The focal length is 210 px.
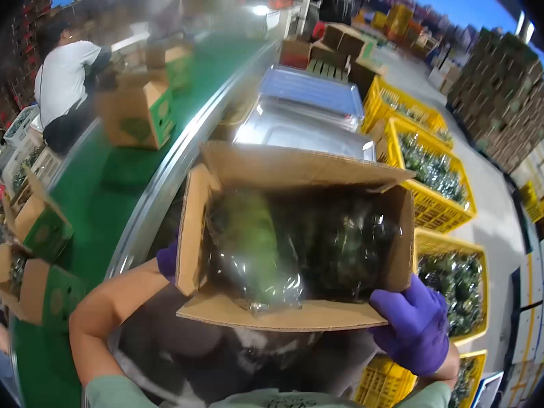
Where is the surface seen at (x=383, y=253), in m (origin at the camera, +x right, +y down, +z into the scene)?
(0.109, 0.048, 0.180)

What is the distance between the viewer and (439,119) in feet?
3.695

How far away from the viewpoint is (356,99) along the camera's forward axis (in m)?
0.604

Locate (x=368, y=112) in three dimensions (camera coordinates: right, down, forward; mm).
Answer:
(591, -560, 1097)

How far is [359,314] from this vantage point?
0.155m

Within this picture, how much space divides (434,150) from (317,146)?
3.174 ft

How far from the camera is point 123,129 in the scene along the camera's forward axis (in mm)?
421

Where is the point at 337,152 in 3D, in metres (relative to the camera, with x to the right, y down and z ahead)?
(0.160, -0.126, 0.482)

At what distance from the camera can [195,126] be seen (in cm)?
53.9

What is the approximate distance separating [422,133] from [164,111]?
1187 mm

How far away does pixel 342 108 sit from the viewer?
0.565 metres

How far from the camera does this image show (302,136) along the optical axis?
0.498 m

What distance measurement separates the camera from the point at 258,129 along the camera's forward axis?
1.638ft

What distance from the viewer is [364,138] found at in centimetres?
54.1
